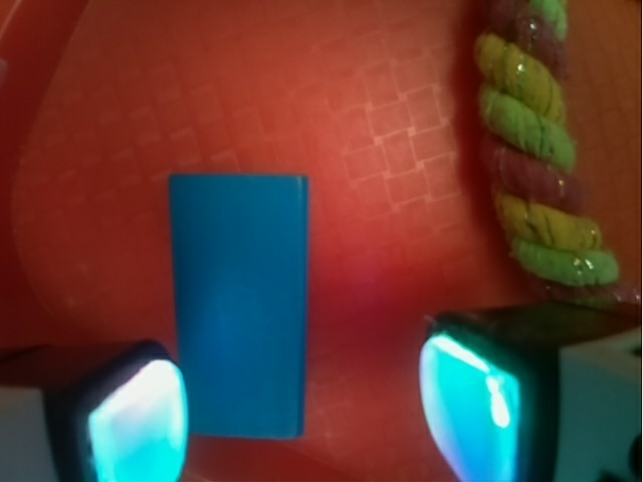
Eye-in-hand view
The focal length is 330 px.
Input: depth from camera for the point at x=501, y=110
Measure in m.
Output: 0.065 meters
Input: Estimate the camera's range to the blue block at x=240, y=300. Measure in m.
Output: 0.074 meters
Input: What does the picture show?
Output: A blue rectangular block lies between two gripper fingers on a red, woven-textured surface, with a colourful twisted rope nearby.
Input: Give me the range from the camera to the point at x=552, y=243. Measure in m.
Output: 0.067 meters
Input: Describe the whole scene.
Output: A flat blue rectangular block rests on a shiny red surface with a woven pattern. A twisted rope in green, yellow and dull pink runs down the upper right side. Two gripper fingers with glowing, bluish-green tips reach in from the lower left and lower right.
